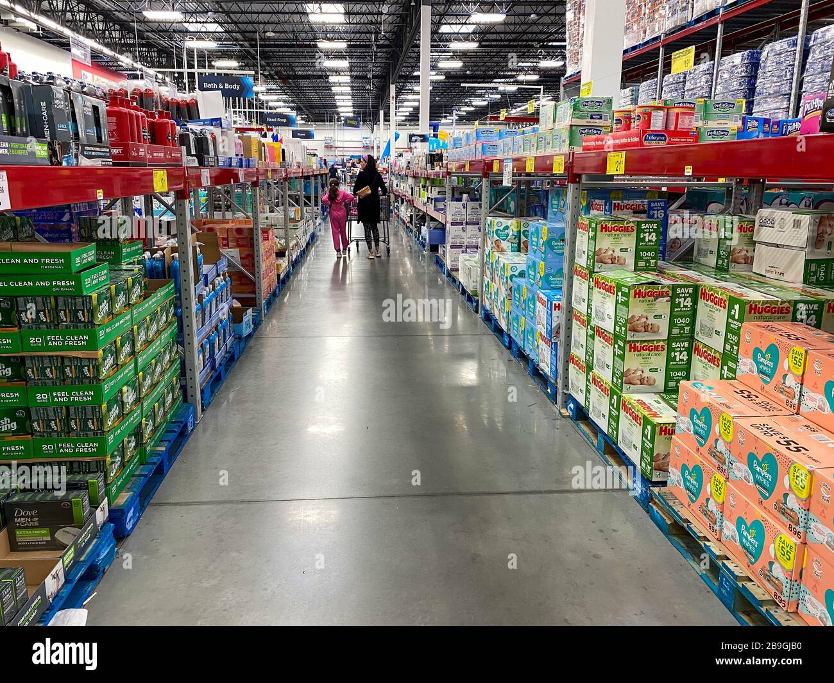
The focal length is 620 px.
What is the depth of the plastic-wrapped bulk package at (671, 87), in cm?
613.3
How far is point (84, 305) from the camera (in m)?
2.717
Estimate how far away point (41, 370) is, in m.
2.730
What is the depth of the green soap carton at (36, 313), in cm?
268.9
